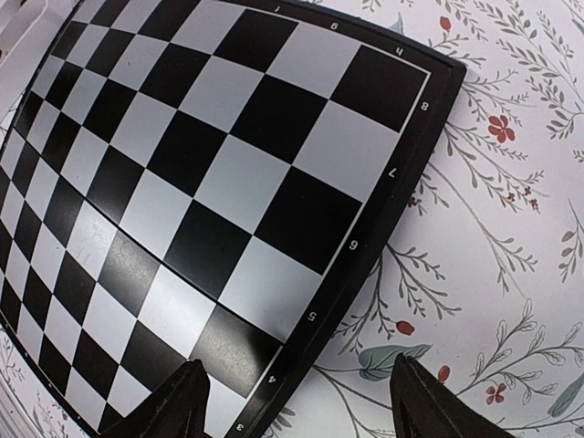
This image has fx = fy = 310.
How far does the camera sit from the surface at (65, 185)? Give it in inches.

5.8 inches.

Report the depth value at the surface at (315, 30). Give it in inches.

4.9 inches.

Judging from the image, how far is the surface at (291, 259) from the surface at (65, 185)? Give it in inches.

5.5 inches.

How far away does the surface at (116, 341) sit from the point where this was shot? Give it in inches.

5.2 inches.

